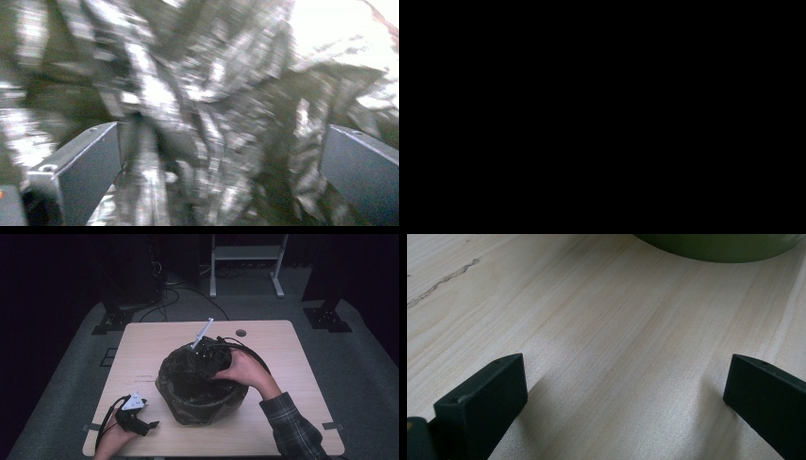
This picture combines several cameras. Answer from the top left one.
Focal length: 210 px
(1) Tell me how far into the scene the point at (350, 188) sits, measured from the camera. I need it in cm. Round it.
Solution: I'd estimate 8 cm.
